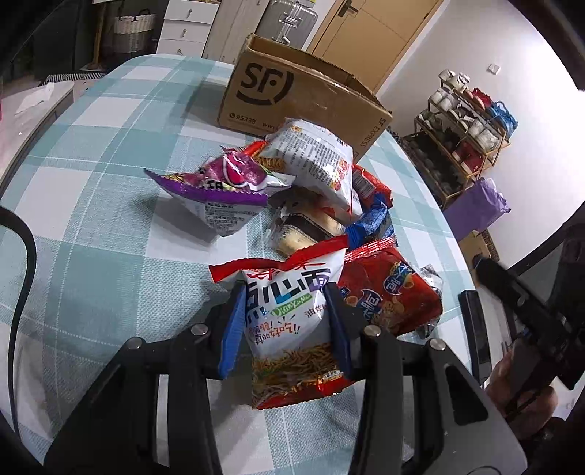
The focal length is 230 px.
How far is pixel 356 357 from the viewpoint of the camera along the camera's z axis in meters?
0.07

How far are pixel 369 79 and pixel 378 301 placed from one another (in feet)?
10.92

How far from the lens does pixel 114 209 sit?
15.8 cm

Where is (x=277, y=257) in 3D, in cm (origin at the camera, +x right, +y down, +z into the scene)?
(-0.8, 2.5, 20.2)

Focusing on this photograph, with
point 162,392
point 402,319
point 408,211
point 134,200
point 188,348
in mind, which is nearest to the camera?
point 188,348

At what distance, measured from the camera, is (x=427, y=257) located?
0.32 m

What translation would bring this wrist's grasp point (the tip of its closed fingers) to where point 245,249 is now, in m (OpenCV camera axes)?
(-0.035, -0.017, 0.064)

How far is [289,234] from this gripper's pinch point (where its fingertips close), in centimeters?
7.6

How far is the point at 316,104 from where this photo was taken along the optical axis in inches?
10.40

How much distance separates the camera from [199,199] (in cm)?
14.9

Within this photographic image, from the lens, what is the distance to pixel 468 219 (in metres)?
1.34

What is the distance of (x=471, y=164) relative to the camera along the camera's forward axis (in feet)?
4.44

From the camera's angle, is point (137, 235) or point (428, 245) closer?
point (137, 235)

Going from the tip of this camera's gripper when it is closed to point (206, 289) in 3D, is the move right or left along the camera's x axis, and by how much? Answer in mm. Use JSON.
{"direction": "left", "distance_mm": 61}

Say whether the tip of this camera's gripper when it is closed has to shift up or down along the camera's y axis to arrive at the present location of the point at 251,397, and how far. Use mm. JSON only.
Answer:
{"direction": "down", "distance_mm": 83}

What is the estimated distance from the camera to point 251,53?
0.681ft

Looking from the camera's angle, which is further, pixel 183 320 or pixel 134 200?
pixel 134 200

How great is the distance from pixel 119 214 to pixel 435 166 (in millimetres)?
2290

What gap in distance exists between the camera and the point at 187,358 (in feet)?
0.19

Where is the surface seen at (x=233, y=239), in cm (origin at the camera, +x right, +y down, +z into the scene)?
(-4.6, 0.9, 19.6)

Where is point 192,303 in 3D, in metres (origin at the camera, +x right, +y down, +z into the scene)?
(-0.069, 0.054, 0.150)

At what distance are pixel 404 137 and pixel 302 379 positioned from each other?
2544 millimetres

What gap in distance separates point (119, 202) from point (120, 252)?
0.06 metres

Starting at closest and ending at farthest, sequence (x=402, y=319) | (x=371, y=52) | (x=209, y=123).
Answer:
(x=402, y=319) < (x=209, y=123) < (x=371, y=52)

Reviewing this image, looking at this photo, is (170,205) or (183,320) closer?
(183,320)

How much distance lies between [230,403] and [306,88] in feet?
1.09

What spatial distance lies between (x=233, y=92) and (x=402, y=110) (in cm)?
295.0
